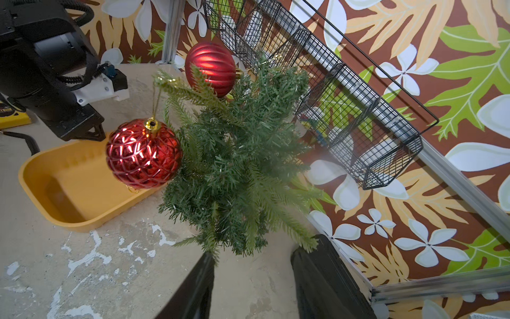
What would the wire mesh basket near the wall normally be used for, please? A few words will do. Holding or storing small items
What lateral offset do the fingertips have to make up to be aligned with the lattice bauble @ <143, 154>? Roughly is fine. Left by 8cm
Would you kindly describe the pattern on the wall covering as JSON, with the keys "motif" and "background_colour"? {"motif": "flowers and leaves", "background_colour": "brown"}
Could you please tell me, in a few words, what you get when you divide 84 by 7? It is twelve
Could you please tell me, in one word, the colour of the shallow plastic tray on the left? Yellow
